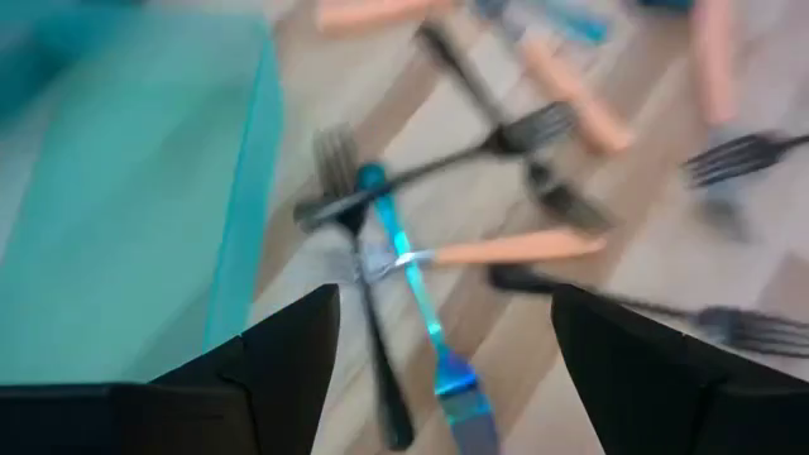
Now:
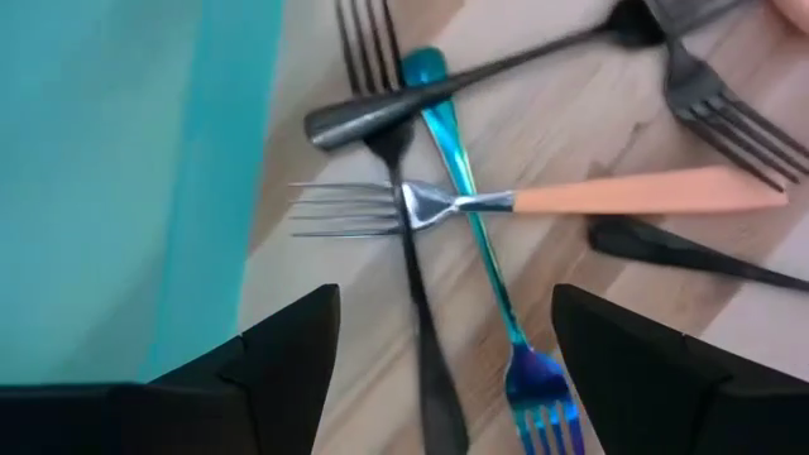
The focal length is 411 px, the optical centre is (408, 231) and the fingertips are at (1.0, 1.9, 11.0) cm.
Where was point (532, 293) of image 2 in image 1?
[452, 320]
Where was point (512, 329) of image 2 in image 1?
[438, 345]
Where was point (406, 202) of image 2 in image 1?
[364, 260]
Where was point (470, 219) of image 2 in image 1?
[408, 270]
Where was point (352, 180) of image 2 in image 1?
[327, 246]
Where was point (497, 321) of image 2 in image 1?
[427, 345]
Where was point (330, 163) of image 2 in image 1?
[311, 236]
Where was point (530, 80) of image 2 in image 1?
[440, 179]
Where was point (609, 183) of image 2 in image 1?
[497, 242]
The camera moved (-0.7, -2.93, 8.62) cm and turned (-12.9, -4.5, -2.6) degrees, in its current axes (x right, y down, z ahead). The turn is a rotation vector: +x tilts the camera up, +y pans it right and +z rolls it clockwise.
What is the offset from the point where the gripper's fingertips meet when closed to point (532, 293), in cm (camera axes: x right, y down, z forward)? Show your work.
Same point in image 1: (452, 320)
Lens distortion: small
Corrected for the turn = (452, 320) rotated by (12.9, 4.5, 2.6) degrees = (482, 229)
Shift in y = 229 − 293 = -64 px
Pixels from centre = 229 − 231 = -2 px
Depth = (focal length × move down − pixels from centre × move ahead) ÷ shift = (411 × (-2.93) − (-2) × 8.62) ÷ (-64) = (-1204.23 − (-17.24)) ÷ (-64) = -1186.99 ÷ (-64) = 18.5 cm
Right of the camera = (x − centre x) × depth ÷ focal length = (532 − 408) × 18.5 ÷ 411 = 5.6 cm
Down from the camera = (y − centre y) × depth ÷ focal length = (293 − 231) × 18.5 ÷ 411 = 2.8 cm
From the fingertips = (right, down, depth) − fingertips = (5.6, 2.8, 18.5) − (1.0, 1.9, 11.0) = (4.6, 0.9, 7.5) cm
Between the fingers? no
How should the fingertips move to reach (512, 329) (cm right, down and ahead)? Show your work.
Same point in image 1: (438, 345)
Lens distortion: small
Corrected for the turn = (438, 345) rotated by (12.9, 4.5, 2.6) degrees = (466, 252)
Shift in y = 252 − 329 = -77 px
Pixels from centre = 252 − 231 = 21 px
Depth = (focal length × move down − pixels from centre × move ahead) ÷ shift = (411 × (-2.93) − 21 × 8.62) ÷ (-77) = (-1204.23 − 181.02) ÷ (-77) = -1385.25 ÷ (-77) = 18.0 cm
Right of the camera = (x − centre x) × depth ÷ focal length = (512 − 408) × 18.0 ÷ 411 = 4.6 cm
Down from the camera = (y − centre y) × depth ÷ focal length = (329 − 231) × 18.0 ÷ 411 = 4.3 cm
From the fingertips = (right, down, depth) − fingertips = (4.6, 4.3, 18.0) − (1.0, 1.9, 11.0) = (3.6, 2.4, 7.0) cm
Between the fingers? no
